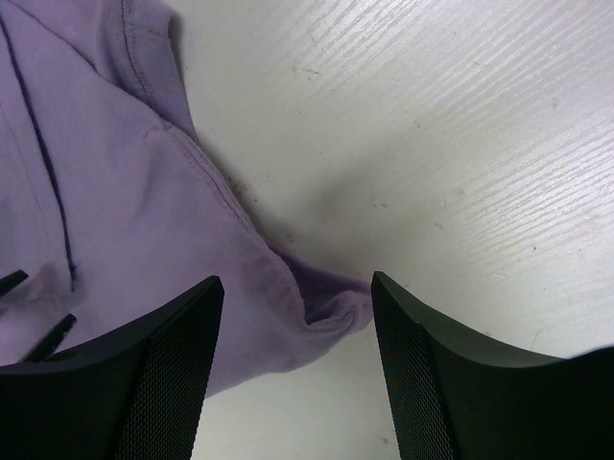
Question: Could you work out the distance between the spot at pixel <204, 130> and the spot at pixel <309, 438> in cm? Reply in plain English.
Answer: Roughly 19.0 cm.

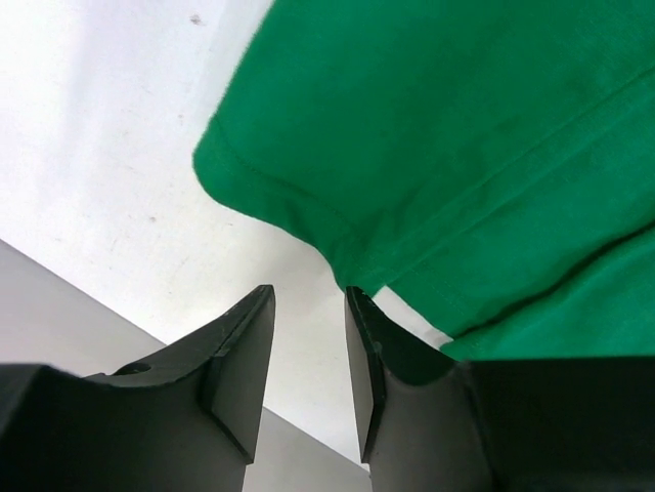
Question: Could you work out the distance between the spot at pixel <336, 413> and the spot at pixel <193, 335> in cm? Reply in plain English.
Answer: Roughly 19.0 cm.

